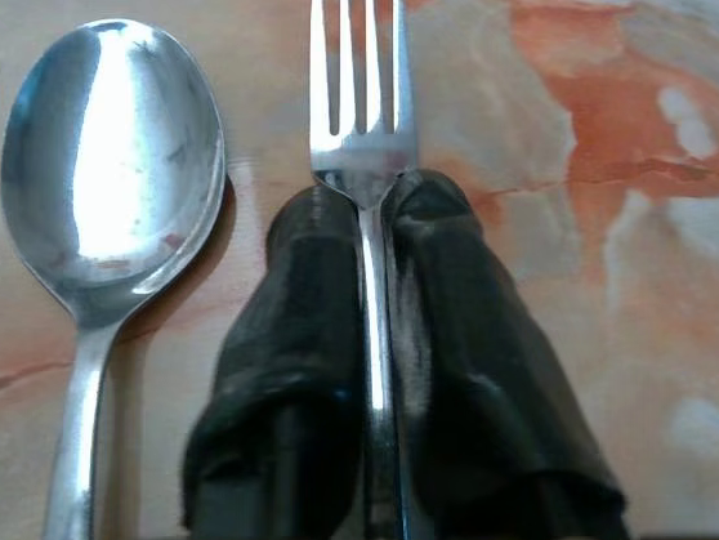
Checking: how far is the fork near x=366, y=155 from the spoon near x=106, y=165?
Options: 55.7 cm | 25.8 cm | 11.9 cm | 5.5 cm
5.5 cm
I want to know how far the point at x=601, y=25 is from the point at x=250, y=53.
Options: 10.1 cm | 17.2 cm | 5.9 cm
10.1 cm
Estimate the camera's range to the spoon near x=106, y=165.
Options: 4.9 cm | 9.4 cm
9.4 cm
